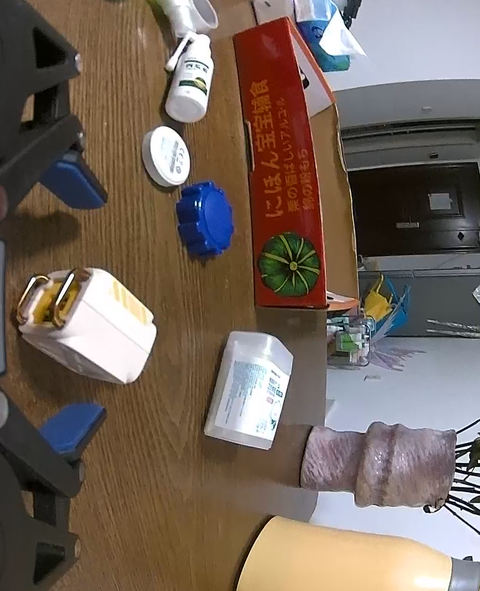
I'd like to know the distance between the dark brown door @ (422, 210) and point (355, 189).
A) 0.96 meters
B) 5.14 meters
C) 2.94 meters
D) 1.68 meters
A
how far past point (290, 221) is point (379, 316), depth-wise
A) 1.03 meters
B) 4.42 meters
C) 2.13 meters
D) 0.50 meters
C
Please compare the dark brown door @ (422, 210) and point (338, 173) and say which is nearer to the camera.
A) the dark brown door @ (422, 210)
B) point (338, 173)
B
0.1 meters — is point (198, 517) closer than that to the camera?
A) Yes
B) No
B
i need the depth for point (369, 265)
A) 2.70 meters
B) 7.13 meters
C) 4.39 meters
C
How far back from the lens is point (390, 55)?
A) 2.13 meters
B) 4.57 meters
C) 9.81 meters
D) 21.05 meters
A
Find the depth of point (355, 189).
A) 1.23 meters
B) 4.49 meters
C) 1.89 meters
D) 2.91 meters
B
